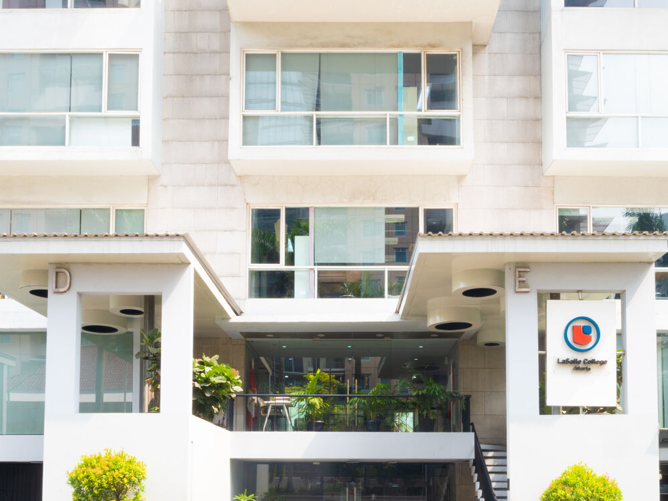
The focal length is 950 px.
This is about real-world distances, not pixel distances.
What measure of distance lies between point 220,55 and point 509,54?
6.46 meters

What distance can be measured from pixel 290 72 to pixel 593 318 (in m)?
9.58

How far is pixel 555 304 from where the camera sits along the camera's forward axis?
14.3 meters

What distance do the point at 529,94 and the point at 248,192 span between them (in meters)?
6.58

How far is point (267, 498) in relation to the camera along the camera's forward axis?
67.5 ft

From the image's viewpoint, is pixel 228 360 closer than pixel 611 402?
No

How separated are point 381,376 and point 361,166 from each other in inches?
186

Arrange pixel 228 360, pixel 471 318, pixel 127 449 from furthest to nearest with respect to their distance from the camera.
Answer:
pixel 228 360, pixel 471 318, pixel 127 449

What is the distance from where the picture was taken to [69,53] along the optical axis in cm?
2075

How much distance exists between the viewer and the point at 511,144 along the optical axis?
21.0 metres

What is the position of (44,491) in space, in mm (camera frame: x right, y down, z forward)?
(-4071, 3394, 13530)

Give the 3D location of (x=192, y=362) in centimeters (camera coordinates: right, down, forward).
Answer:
(-212, 168, 1433)

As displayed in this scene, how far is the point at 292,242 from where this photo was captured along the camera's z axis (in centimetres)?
2069

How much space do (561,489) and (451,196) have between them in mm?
8837

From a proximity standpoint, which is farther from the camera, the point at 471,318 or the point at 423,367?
the point at 423,367

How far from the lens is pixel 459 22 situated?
20.7 m

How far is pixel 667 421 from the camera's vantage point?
19.5 m

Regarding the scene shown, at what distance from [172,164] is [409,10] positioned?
610 centimetres

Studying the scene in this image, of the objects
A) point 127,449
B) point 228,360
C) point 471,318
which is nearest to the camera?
point 127,449

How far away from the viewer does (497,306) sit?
17.8 m

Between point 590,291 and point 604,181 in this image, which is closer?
point 590,291

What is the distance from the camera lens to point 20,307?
67.0ft

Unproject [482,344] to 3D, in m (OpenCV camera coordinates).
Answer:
(3.23, 2.05, 20.64)
